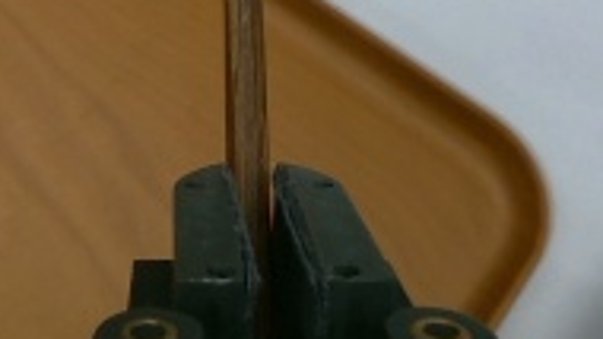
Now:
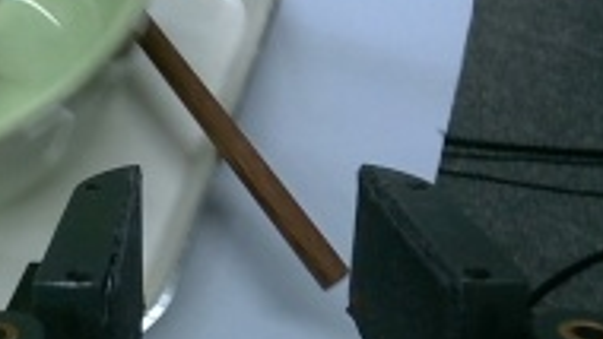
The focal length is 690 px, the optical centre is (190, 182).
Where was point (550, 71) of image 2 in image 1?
out of view
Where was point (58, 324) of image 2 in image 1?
on the gripper
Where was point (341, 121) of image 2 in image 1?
out of view
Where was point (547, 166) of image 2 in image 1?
out of view
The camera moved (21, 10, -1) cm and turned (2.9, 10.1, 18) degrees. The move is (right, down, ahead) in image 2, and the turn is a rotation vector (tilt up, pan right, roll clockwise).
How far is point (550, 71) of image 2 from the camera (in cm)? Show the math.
Match in image 1: out of view, so can't triangulate
Estimated depth ~ 101.5 cm
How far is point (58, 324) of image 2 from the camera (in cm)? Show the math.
Match in image 1: it moves with the camera, so can't triangulate
Estimated depth ~ 7.4 cm
